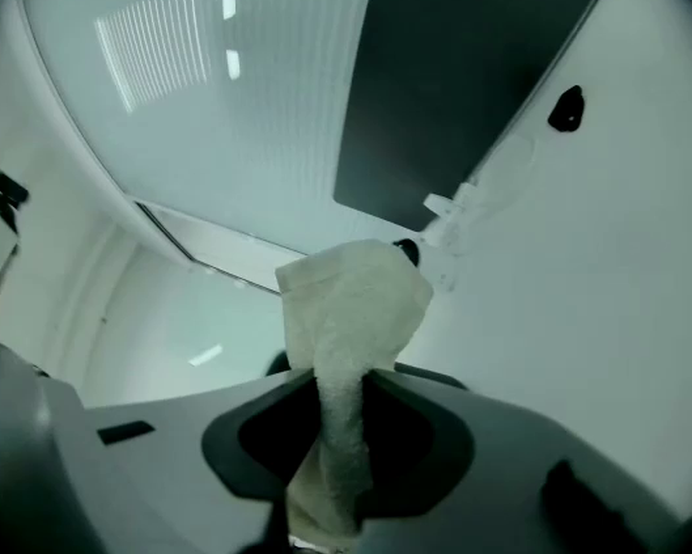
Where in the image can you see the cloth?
(352,312)

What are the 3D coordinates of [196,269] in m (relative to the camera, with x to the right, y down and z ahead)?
(-1.437, -0.073, 1.623)

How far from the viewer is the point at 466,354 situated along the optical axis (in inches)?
8.59

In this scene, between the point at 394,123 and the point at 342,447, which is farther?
the point at 394,123

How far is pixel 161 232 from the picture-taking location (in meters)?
1.228

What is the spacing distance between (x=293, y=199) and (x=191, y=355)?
5.861 feet

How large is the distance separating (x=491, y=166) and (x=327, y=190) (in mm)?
385

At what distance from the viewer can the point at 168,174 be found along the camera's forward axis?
557 millimetres

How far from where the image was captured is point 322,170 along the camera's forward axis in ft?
1.485

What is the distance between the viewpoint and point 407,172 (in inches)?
13.30

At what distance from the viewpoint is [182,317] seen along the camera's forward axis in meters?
1.502

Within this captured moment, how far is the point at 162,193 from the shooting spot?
0.669 meters

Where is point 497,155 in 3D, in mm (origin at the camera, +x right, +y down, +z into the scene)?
(242, -191, 239)

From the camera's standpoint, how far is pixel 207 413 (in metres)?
0.050

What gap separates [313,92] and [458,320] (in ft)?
1.522

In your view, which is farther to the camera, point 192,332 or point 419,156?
point 192,332

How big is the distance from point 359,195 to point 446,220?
0.196 m
